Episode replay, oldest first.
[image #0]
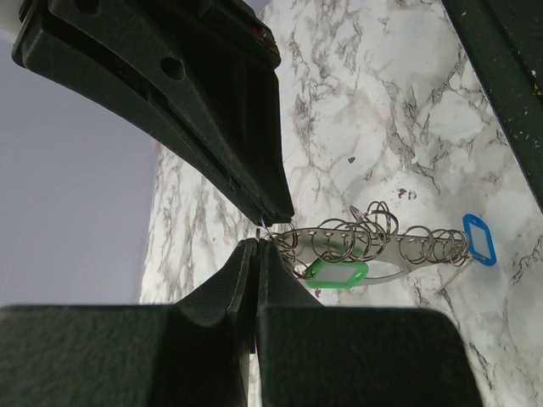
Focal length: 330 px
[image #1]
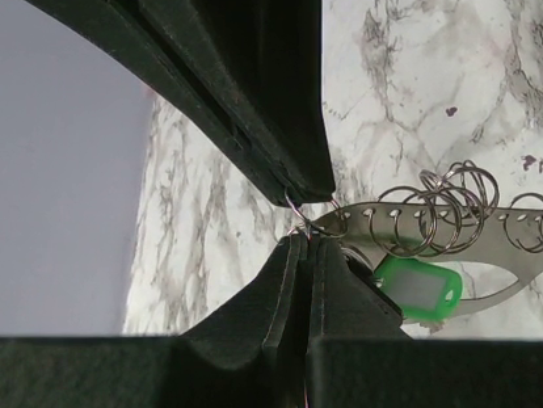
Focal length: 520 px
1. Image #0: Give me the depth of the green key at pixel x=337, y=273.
about 19.1 centimeters
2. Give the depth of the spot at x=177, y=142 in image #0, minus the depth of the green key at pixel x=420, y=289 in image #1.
-3.3 centimeters
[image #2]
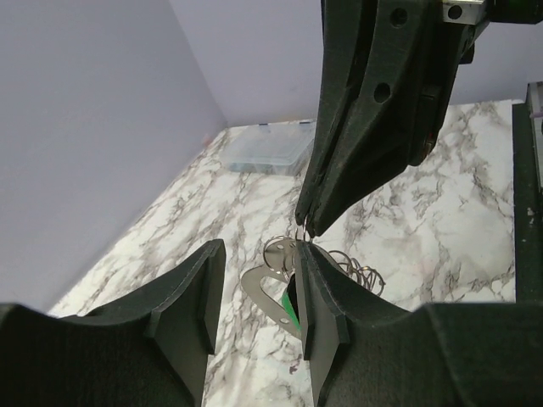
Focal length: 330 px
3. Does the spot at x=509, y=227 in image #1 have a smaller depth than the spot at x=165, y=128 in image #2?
yes
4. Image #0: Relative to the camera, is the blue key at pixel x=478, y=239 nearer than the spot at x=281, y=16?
yes
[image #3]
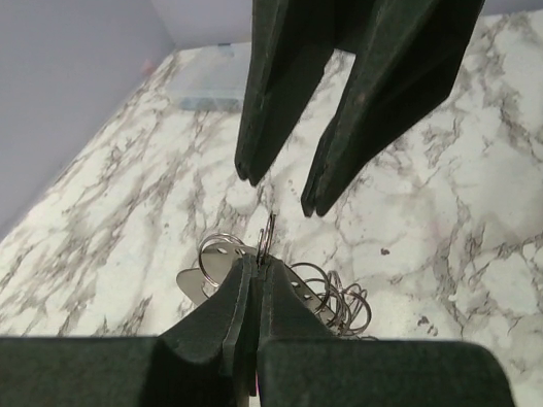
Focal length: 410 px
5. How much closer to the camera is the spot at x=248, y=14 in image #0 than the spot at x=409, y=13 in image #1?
26.7 centimeters
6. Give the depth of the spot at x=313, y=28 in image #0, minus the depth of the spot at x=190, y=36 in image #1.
37.5 centimeters
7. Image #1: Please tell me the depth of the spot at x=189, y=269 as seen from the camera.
about 63.0 centimeters
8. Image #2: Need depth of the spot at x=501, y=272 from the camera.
about 37.7 centimeters
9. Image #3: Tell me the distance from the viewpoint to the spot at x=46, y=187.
about 68.0 centimeters
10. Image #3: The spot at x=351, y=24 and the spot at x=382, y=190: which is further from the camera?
the spot at x=382, y=190
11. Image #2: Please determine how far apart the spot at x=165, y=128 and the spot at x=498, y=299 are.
about 75.9 centimeters
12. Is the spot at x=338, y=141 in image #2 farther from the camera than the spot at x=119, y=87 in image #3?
no
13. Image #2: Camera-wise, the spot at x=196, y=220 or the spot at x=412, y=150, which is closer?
the spot at x=412, y=150
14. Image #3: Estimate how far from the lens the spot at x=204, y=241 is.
about 47.7 centimeters
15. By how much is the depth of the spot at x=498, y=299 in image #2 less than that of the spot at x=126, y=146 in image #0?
49.3 centimeters
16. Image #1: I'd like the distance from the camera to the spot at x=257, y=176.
about 15.5 centimeters
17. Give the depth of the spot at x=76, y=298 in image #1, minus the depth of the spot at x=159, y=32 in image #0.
62.3 centimeters
